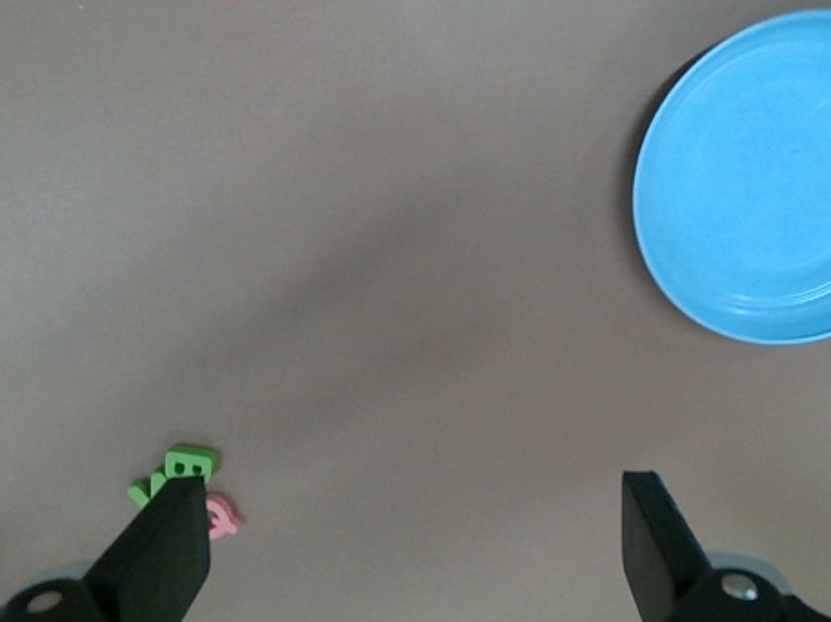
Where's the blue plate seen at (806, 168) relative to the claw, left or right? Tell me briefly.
right
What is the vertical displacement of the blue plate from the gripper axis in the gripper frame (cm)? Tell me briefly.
6.7 cm up in the wrist view.
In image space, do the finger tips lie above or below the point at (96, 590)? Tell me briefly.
In the shot, the finger tips are above the point at (96, 590).
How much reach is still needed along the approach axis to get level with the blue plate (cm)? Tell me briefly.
Around 26.2 cm forward.
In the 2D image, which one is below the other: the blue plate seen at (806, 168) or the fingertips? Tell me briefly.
The fingertips appear below the blue plate seen at (806, 168) in the 2D image.
